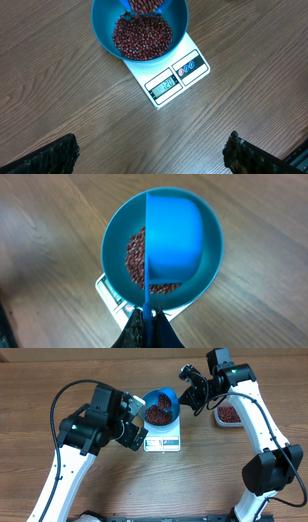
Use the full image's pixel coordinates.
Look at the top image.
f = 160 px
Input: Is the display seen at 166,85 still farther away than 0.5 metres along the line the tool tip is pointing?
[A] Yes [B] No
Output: [B]
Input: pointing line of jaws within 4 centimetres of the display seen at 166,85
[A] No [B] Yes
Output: [A]
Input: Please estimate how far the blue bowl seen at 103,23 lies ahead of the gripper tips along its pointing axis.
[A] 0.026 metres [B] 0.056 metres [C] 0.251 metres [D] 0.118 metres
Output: [C]
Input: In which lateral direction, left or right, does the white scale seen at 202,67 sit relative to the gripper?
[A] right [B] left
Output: [A]
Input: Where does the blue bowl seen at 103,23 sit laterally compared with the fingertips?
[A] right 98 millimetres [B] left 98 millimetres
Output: [B]
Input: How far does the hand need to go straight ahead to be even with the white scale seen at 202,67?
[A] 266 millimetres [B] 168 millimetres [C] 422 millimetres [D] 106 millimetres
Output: [A]
